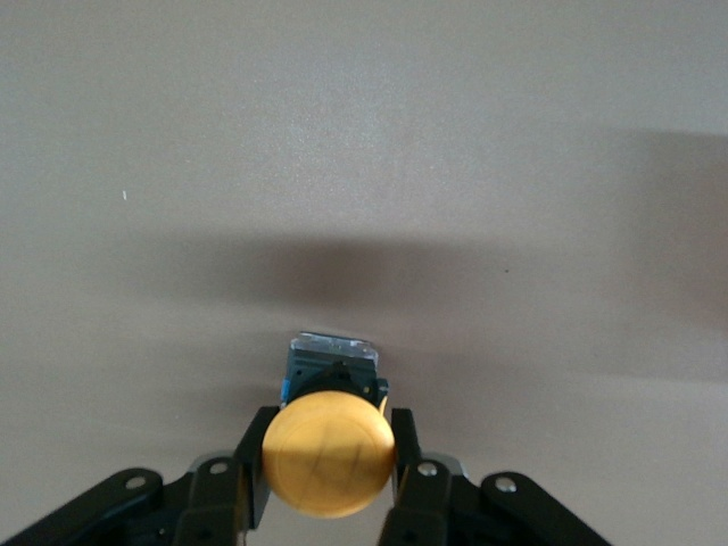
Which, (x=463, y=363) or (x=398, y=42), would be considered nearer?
(x=398, y=42)

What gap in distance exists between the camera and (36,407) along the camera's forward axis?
0.205 metres

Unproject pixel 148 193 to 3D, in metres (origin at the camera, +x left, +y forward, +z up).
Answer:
(0.095, 0.191, 0.035)

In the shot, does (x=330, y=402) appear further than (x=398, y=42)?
No

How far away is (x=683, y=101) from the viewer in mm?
188

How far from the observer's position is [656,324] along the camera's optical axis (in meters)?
0.203

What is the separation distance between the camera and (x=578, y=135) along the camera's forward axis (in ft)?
0.622

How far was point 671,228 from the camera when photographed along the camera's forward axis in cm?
19.6

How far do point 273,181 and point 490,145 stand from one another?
0.095m

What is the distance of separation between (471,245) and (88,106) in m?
0.175

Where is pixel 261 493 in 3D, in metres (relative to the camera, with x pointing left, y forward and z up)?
(0.032, 0.131, -0.066)

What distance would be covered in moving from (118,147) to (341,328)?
0.124 meters

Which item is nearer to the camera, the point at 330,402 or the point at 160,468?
the point at 330,402

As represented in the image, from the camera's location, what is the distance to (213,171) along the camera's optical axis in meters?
0.190

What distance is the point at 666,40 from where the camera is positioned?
0.184 m

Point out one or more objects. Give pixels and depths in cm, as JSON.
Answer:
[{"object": "round cap", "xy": [328, 454], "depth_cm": 12.4}]

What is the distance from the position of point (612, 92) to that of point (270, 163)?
15.0 cm

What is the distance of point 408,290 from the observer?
0.199 m
